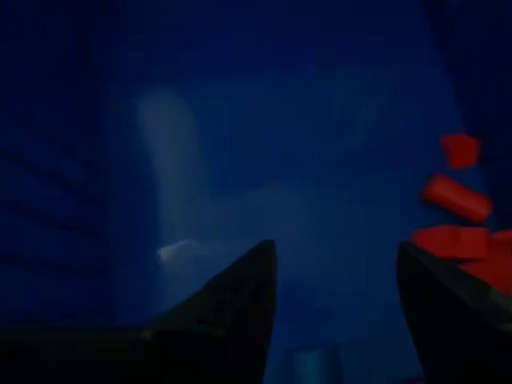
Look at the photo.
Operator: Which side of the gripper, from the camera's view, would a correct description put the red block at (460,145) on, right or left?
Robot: right
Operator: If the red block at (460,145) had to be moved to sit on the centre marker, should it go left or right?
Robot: left
